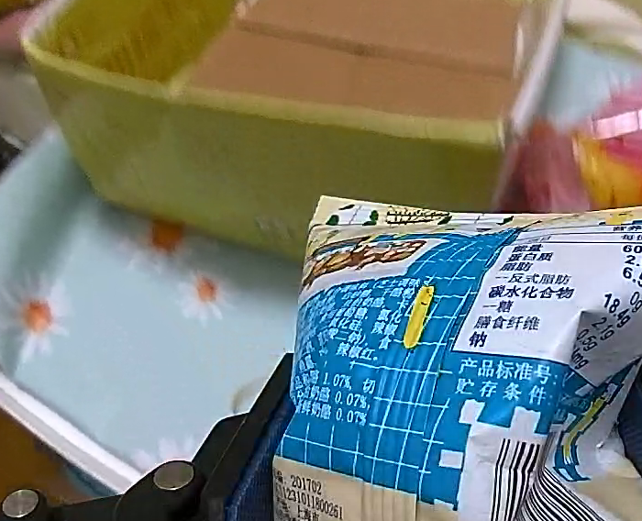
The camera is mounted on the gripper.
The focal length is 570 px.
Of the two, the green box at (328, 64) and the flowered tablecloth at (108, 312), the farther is the green box.
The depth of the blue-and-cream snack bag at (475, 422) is 7.3 centimeters.
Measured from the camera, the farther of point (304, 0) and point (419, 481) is point (304, 0).
